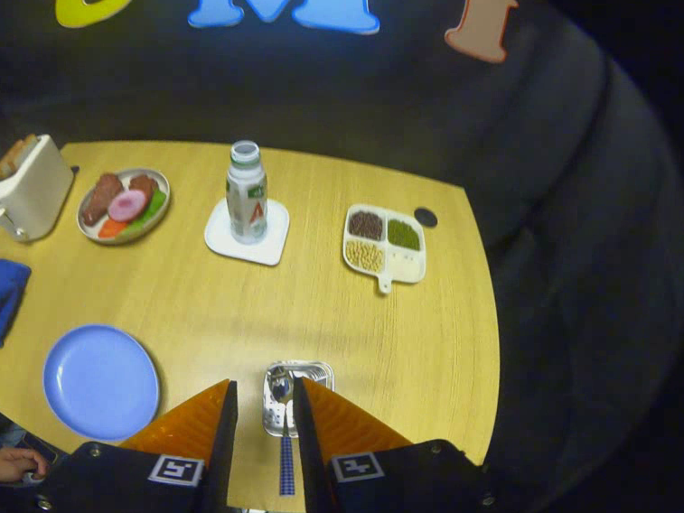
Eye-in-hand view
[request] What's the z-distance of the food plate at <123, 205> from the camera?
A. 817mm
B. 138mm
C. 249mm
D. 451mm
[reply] D.
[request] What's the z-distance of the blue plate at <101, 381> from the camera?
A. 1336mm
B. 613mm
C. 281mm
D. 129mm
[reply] C.
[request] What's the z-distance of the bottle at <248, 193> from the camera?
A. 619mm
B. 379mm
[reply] B.
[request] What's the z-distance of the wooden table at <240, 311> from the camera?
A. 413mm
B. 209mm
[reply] A.
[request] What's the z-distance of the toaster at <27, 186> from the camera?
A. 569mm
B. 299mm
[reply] B.
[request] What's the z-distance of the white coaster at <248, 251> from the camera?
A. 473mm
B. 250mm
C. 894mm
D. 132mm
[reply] A.
